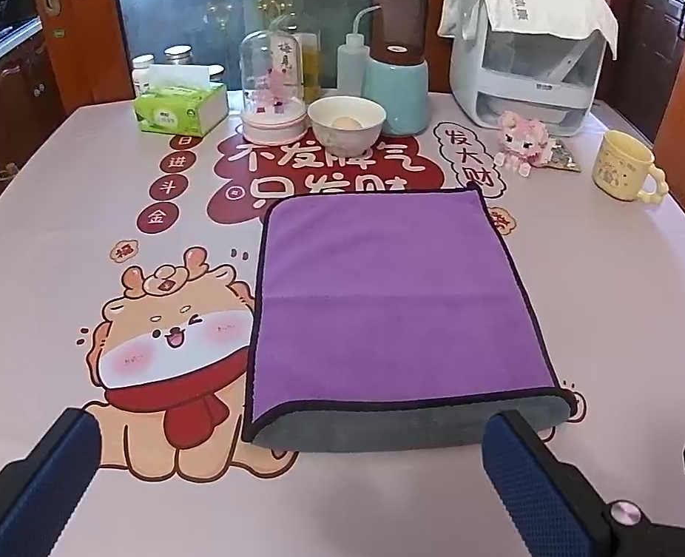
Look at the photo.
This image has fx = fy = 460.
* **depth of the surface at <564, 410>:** 360 millimeters
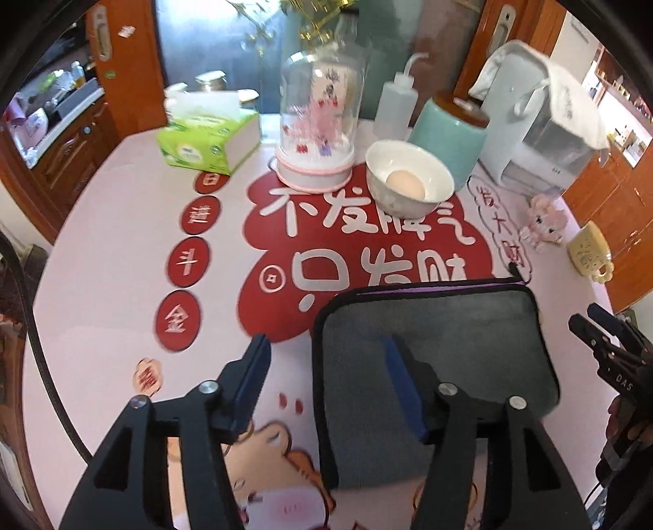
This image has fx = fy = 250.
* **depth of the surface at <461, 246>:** 295 millimeters
